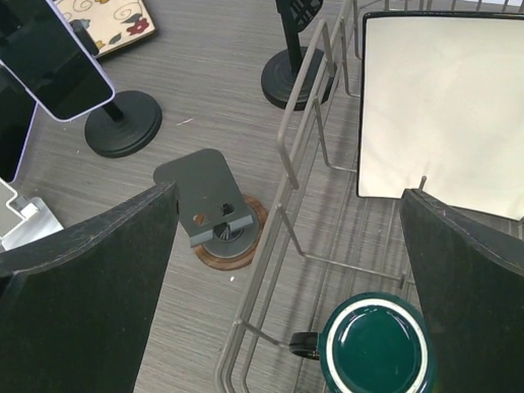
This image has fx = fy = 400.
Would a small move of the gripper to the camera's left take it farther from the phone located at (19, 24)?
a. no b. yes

a.

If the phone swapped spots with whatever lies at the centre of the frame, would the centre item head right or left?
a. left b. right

a.

